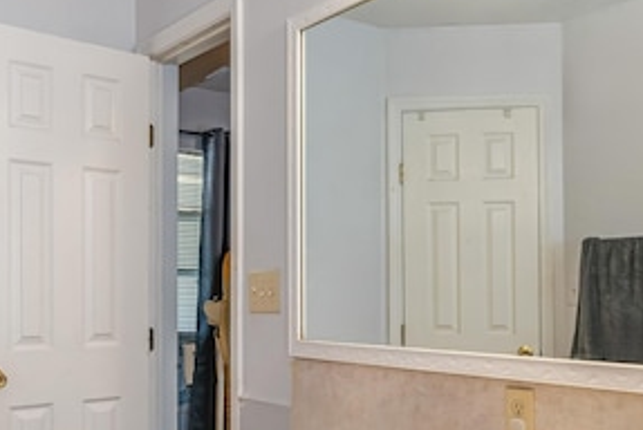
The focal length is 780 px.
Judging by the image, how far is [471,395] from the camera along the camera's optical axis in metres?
1.55

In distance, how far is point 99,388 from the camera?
266cm

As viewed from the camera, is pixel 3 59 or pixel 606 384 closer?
pixel 606 384

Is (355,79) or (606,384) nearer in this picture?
(606,384)

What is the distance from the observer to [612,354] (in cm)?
130

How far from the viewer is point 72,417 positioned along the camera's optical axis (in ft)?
8.50

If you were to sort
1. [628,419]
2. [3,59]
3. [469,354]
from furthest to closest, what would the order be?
[3,59] → [469,354] → [628,419]

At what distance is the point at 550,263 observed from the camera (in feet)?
4.76

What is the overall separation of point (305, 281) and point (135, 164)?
104 centimetres

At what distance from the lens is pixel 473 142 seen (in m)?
1.66

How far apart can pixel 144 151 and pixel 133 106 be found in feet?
0.53

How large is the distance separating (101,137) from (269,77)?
809 mm

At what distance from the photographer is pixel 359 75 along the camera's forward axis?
1952mm

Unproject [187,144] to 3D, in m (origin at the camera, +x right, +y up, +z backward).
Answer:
(-0.72, 0.37, -4.30)

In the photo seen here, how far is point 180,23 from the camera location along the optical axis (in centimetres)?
274

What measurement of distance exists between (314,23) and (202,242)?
235 centimetres

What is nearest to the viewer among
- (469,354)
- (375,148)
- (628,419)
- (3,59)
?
(628,419)

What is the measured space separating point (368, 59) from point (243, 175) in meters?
0.61

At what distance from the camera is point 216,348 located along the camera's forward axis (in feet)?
13.6

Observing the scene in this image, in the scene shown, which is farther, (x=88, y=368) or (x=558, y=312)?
(x=88, y=368)

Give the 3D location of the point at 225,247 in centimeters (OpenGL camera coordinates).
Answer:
(-51, -18, -421)

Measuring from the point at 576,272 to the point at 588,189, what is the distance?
15cm

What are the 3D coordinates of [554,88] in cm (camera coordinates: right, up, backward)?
(44, 24, -150)
